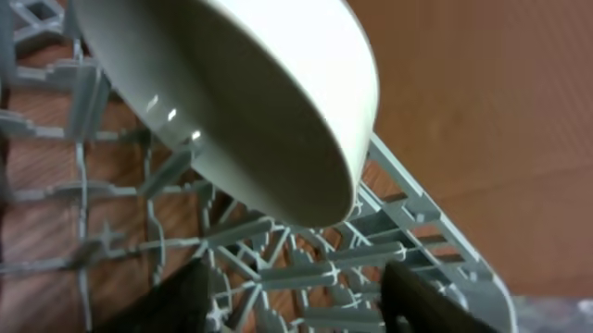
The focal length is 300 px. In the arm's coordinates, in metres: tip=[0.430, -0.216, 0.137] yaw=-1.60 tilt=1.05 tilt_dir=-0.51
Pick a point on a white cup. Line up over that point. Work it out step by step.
White cup: at (232, 83)
Going straight down, the gripper lands at: (163, 291)
Gap right in the image ~ -0.018 m (measured in the arm's xy plane; from this camera angle, the point appears right of the landing spot)
Gap up in the image ~ 0.087 m
Image right, in the arm's axes = (cos(yaw), sin(yaw)) = (cos(-1.60), sin(-1.60)) = (-0.029, -1.000)
Image up, in the arm's axes = (-sin(yaw), cos(yaw)) = (1.000, -0.029)
Move = gap right * image right + gap up * image up = -0.018 * (-0.029, -1.000) + 0.087 * (1.000, -0.029) = (0.088, 0.015) m
Target = tip + move = (0.430, -0.216) + (0.088, 0.015) = (0.518, -0.201) m
Length of the move = sqrt(0.088**2 + 0.015**2) = 0.089 m
Lined up to begin with (within 0.02 m)? 0.089 >= 0.02, so no
